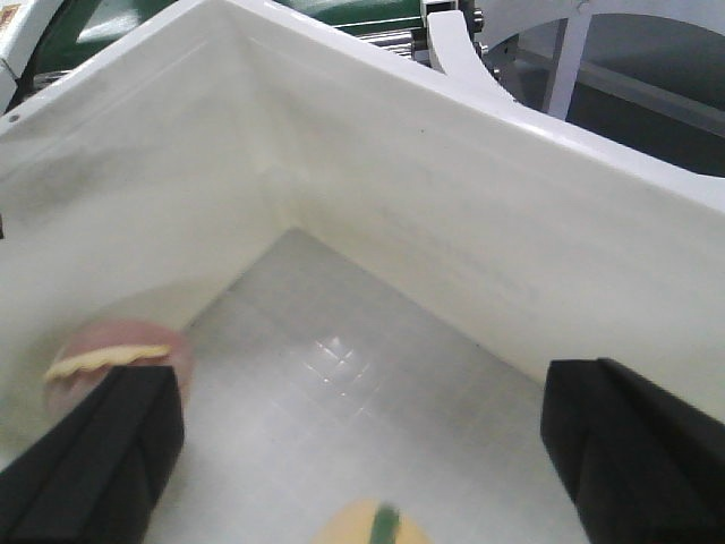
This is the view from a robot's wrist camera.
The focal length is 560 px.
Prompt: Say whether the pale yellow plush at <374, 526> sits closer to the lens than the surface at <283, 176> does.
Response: yes

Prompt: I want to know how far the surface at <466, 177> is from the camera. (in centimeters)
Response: The distance between the lens and the surface at <466, 177> is 30.1 cm.

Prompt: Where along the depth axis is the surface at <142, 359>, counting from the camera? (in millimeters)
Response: The distance between the lens and the surface at <142, 359> is 286 mm.

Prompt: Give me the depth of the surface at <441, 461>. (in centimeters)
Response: The camera sees the surface at <441, 461> at a depth of 38.7 cm.

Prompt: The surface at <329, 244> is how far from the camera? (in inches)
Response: The camera sees the surface at <329, 244> at a depth of 19.3 in.

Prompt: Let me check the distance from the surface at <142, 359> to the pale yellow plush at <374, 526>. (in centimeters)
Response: The surface at <142, 359> and the pale yellow plush at <374, 526> sit about 18.7 cm from each other.

